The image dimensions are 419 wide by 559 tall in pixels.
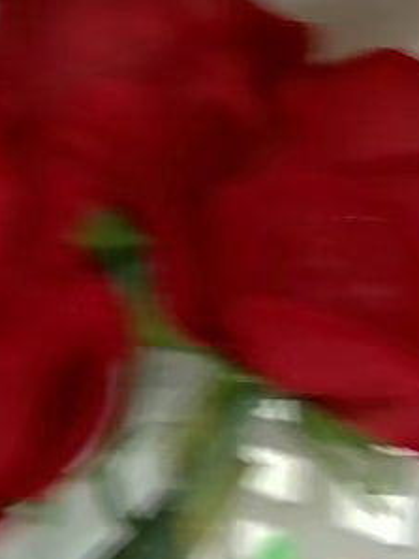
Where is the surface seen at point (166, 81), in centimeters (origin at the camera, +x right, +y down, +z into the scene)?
(-0.9, -3.8, 14.6)

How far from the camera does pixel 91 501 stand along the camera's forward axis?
216 mm

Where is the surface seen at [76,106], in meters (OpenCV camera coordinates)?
(-0.025, -0.032, 0.141)

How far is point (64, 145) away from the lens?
0.463 ft

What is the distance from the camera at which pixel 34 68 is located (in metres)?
0.143

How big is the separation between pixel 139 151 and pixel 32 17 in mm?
33

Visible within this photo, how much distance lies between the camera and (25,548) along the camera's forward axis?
205mm

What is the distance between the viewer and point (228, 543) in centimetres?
23.8

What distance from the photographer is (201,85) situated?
147 mm

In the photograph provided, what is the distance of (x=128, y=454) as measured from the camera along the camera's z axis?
0.222 metres

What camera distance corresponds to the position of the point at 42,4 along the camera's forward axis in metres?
0.144
